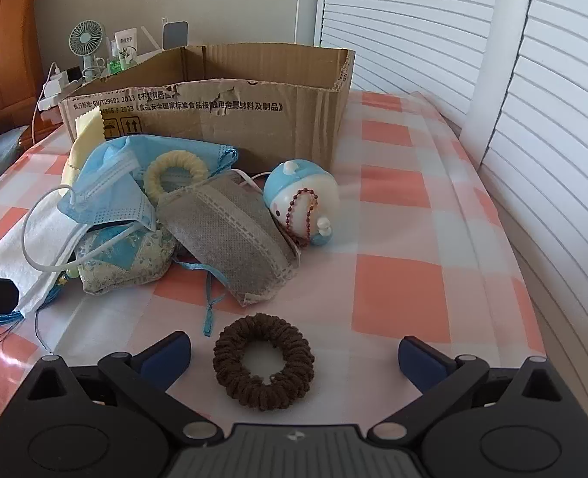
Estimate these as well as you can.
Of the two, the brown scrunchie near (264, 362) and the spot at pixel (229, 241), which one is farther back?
the spot at pixel (229, 241)

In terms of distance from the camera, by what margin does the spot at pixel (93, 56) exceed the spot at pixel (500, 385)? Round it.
0.55 meters

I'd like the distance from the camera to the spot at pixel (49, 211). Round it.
0.20 meters

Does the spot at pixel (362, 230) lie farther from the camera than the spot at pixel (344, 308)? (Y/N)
Y

